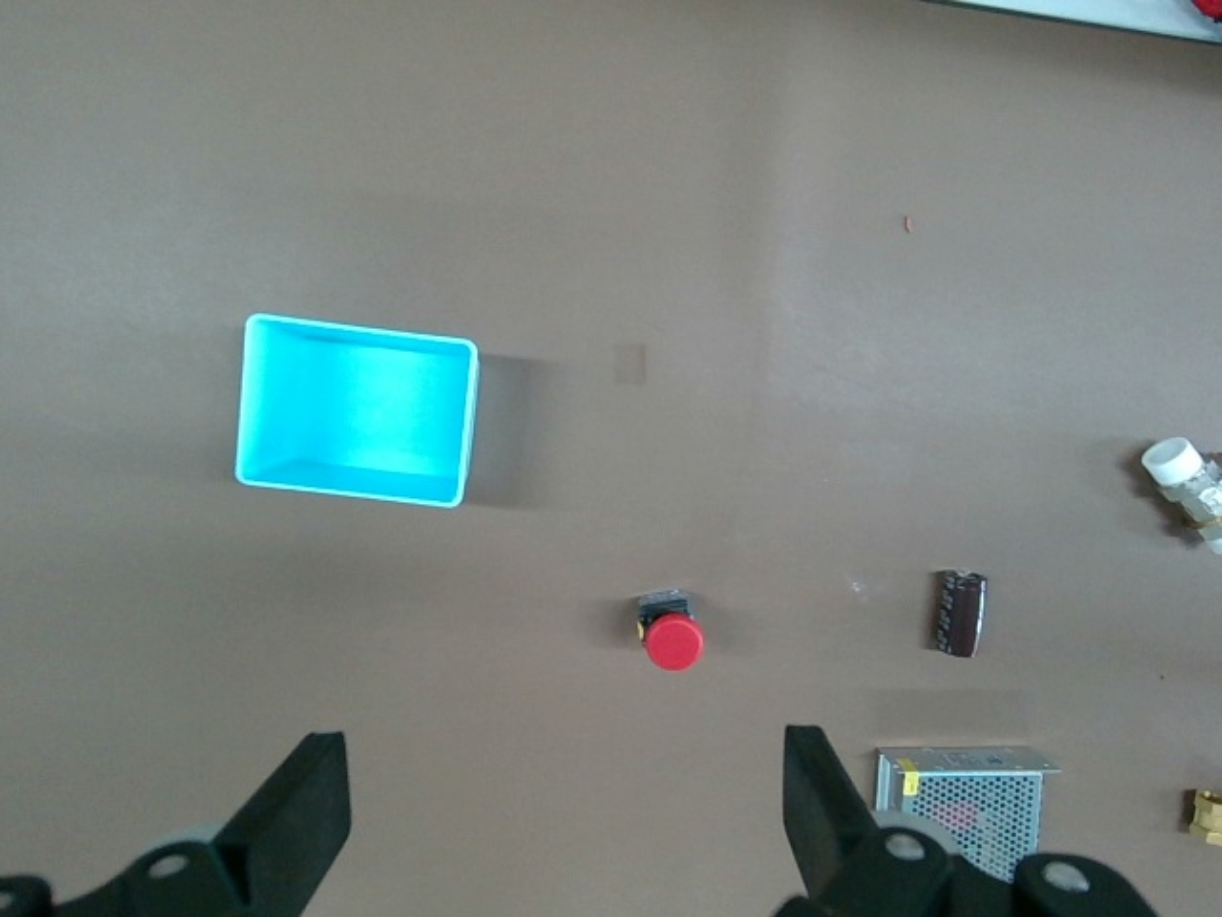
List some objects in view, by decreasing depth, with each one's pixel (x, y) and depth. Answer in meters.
black capacitor: [961, 606]; 0.564 m
metal power supply: [990, 799]; 0.563 m
clear bottle white cap: [1175, 461]; 0.550 m
blue plastic bin: [327, 407]; 0.537 m
red push button: [673, 640]; 0.497 m

